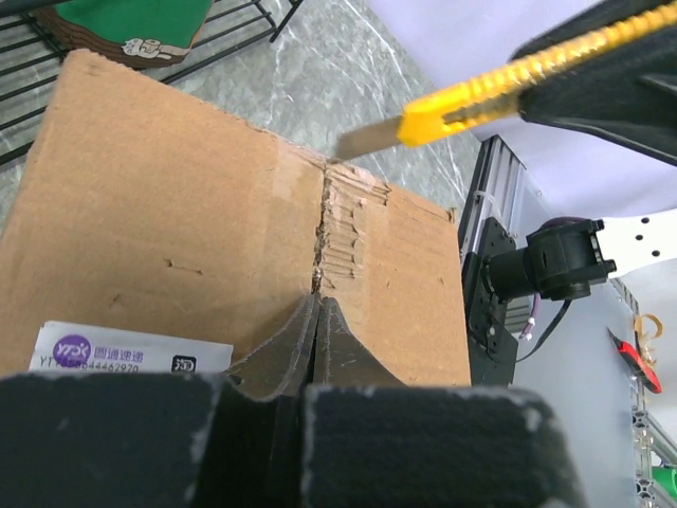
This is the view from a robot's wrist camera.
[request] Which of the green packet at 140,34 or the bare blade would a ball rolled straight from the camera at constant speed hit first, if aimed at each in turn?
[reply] the bare blade
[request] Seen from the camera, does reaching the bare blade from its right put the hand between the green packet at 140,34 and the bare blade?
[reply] no
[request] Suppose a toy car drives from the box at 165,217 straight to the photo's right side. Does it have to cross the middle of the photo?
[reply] yes
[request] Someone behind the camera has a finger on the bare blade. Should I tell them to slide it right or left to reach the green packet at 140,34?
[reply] left
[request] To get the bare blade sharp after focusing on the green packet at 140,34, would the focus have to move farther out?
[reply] no
